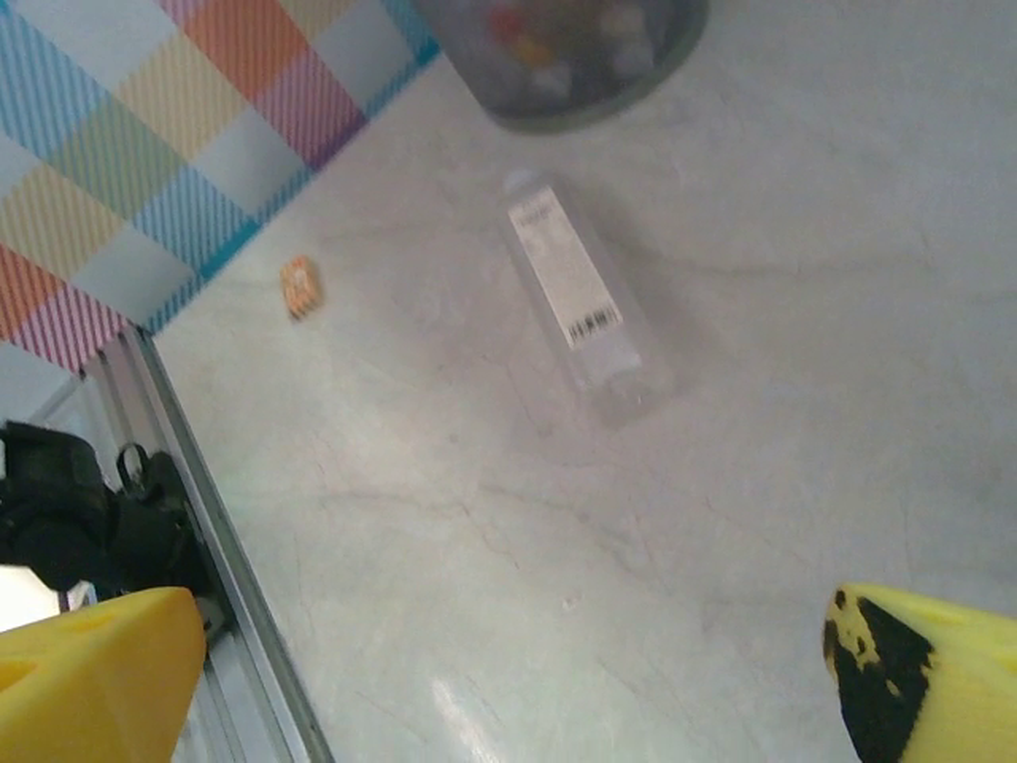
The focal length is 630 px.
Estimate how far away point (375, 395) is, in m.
0.48
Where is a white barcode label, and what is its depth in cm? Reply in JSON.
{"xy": [580, 301], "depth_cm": 35.9}
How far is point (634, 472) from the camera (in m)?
0.36
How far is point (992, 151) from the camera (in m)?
0.35
